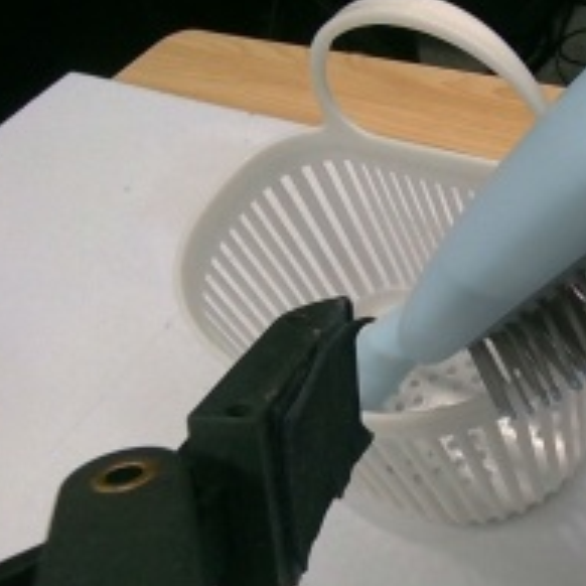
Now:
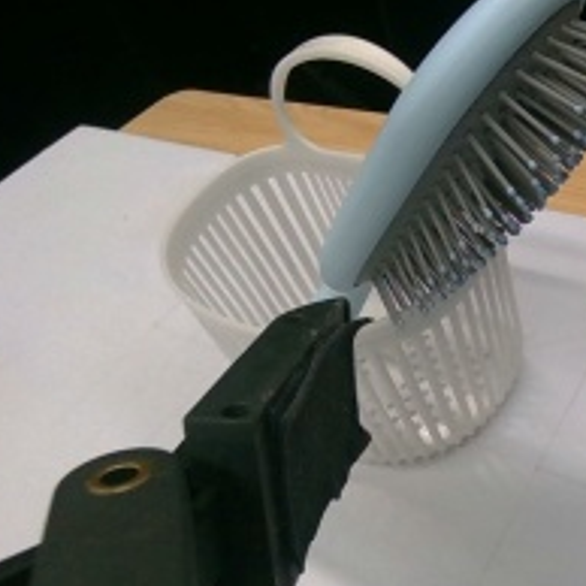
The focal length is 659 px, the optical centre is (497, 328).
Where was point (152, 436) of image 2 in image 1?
hidden
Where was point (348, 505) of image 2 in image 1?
[408, 574]
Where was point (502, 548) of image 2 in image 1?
out of view
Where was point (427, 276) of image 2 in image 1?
[557, 358]
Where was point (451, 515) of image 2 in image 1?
out of view
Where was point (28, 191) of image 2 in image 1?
[14, 152]
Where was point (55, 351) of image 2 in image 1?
[52, 354]
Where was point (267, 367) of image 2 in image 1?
on the gripper
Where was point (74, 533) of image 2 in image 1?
on the gripper
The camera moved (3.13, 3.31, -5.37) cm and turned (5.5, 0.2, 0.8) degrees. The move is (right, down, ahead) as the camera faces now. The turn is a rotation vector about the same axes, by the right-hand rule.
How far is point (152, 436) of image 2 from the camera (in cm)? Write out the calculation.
Same point in image 1: hidden, so can't triangulate
Estimated depth: about 31.5 cm
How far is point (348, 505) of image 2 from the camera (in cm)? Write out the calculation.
Same point in image 1: (408, 574)
Lens distortion: small
With the camera's turn undone = (408, 574) rotated by (-5.5, -0.2, -0.8) degrees = (406, 650)
Shift in y = 650 - 505 = 145 px
Pixels from centre = 650 - 328 = 322 px
Depth = (focal length * move down - pixels from centre * move ahead) / shift = (659 * 3.31 - 322 * (-5.37)) / 145 = (2181.29 - (-1729.14)) / 145 = 3910.43 / 145 = 27.0 cm
